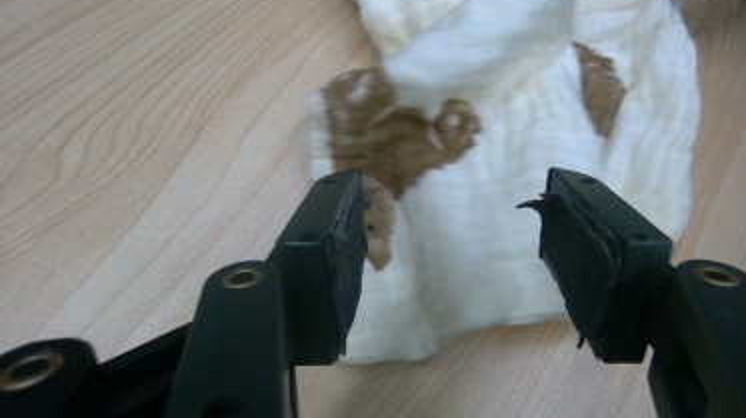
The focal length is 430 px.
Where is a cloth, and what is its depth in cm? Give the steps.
Position in the image: (431, 123)
Opposite edges: (313, 166), (689, 166)
Span in pixels = 689 - 313 = 376 px
Physical span ≈ 12.9 cm
Depth = focal length · physical span / span in pixels = 430 · 12.9 / 376 = 14.8 cm
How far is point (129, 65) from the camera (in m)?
0.168
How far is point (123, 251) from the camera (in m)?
0.135
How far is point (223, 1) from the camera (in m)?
0.190
